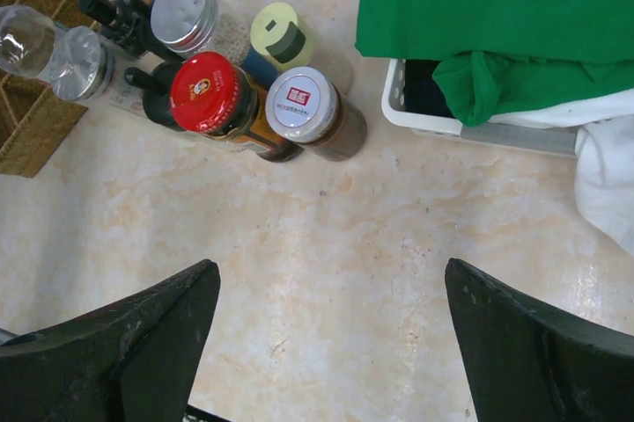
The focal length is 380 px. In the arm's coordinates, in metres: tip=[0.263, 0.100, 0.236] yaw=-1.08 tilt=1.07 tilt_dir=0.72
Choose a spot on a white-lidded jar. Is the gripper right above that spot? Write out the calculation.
White-lidded jar: pixel (314, 118)
Where the gripper would land: (427, 270)
Gap right in the picture: about -0.068 m
Gap up in the picture: about 0.120 m
Picture right, in the arm's axes = (cos(yaw), sin(yaw)) = (cos(-1.08), sin(-1.08)) = (0.471, -0.882)
Picture up, in the arm's axes = (-sin(yaw), cos(yaw)) = (0.882, 0.471)
Move = gap right * picture right + gap up * picture up = -0.068 * (0.471, -0.882) + 0.120 * (0.882, 0.471) = (0.074, 0.116) m
Target = tip + move = (0.263, 0.100) + (0.074, 0.116) = (0.337, 0.216) m
Distance to move = sqrt(0.074^2 + 0.116^2) = 0.138 m
Lined up (within 0.02 m)? 0.138 >= 0.02, so no
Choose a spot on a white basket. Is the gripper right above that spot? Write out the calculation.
White basket: pixel (552, 141)
Where the gripper would land: (427, 270)
Gap right in the picture: about 0.100 m
Gap up in the picture: about 0.084 m
Picture right, in the arm's axes = (cos(yaw), sin(yaw)) = (cos(-1.08), sin(-1.08)) = (0.471, -0.882)
Picture up, in the arm's axes = (-sin(yaw), cos(yaw)) = (0.882, 0.471)
Move = gap right * picture right + gap up * picture up = 0.100 * (0.471, -0.882) + 0.084 * (0.882, 0.471) = (0.121, -0.049) m
Target = tip + move = (0.263, 0.100) + (0.121, -0.049) = (0.384, 0.051) m
Distance to move = sqrt(0.121^2 + (-0.049)^2) = 0.131 m
Lined up (within 0.02 m)? 0.131 >= 0.02, so no
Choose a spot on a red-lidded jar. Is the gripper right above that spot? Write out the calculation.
Red-lidded jar: pixel (218, 100)
Where the gripper would land: (427, 270)
Gap right in the picture: about -0.131 m
Gap up in the picture: about 0.129 m
Picture right, in the arm's axes = (cos(yaw), sin(yaw)) = (cos(-1.08), sin(-1.08)) = (0.471, -0.882)
Picture up, in the arm's axes = (-sin(yaw), cos(yaw)) = (0.882, 0.471)
Move = gap right * picture right + gap up * picture up = -0.131 * (0.471, -0.882) + 0.129 * (0.882, 0.471) = (0.052, 0.176) m
Target = tip + move = (0.263, 0.100) + (0.052, 0.176) = (0.315, 0.276) m
Distance to move = sqrt(0.052^2 + 0.176^2) = 0.184 m
Lined up (within 0.02 m)? 0.184 >= 0.02, so no
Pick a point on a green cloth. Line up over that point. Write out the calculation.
Green cloth: pixel (534, 54)
Where the gripper would land: (427, 270)
Gap right in the picture: about 0.088 m
Gap up in the picture: about 0.120 m
Picture right, in the arm's axes = (cos(yaw), sin(yaw)) = (cos(-1.08), sin(-1.08)) = (0.471, -0.882)
Picture up, in the arm's axes = (-sin(yaw), cos(yaw)) = (0.882, 0.471)
Move = gap right * picture right + gap up * picture up = 0.088 * (0.471, -0.882) + 0.120 * (0.882, 0.471) = (0.147, -0.021) m
Target = tip + move = (0.263, 0.100) + (0.147, -0.021) = (0.410, 0.079) m
Distance to move = sqrt(0.147^2 + (-0.021)^2) = 0.148 m
Already lined up (within 0.02 m)? 0.148 >= 0.02, so no
